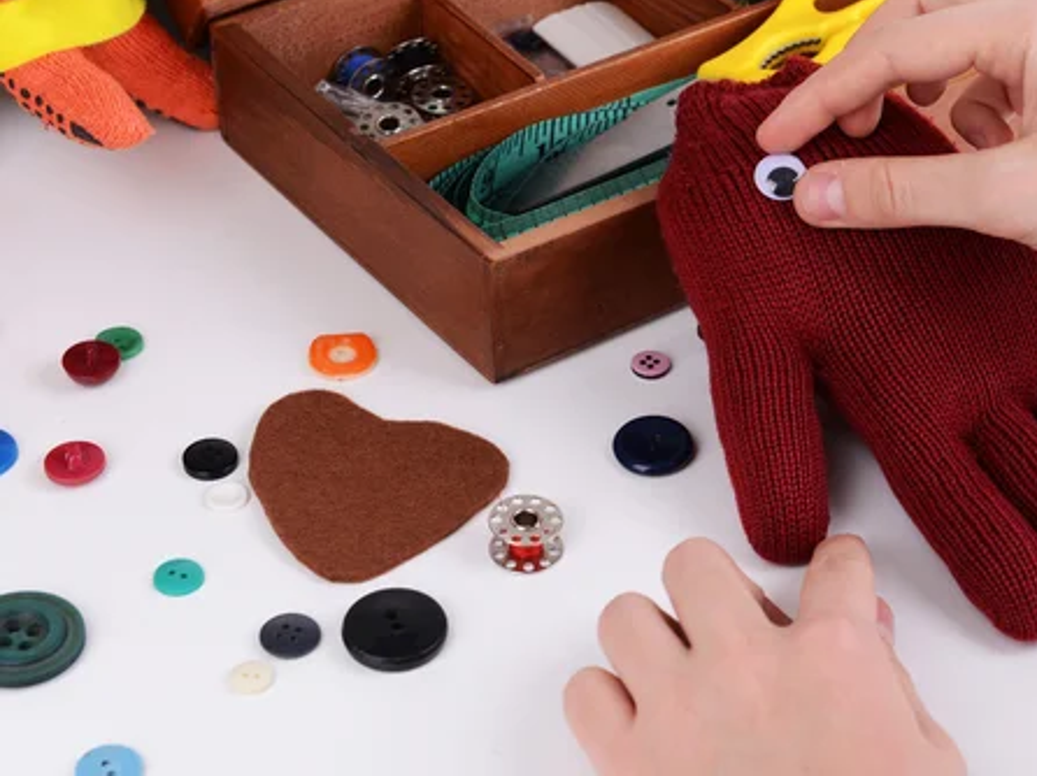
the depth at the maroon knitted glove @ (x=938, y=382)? 74.8 centimeters.
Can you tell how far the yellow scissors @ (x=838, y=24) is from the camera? 87.4 centimeters.
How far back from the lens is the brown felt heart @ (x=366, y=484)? 75.4 centimeters.
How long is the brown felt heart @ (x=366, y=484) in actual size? 6.8 centimeters.
